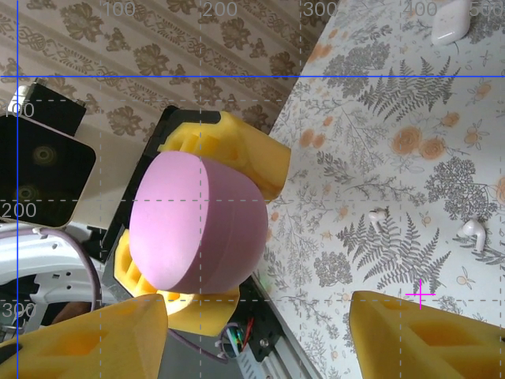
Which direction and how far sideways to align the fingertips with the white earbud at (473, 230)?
21.6 centimetres to the right, more or less.
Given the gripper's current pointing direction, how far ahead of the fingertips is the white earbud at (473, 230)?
Approximately 18.4 centimetres.
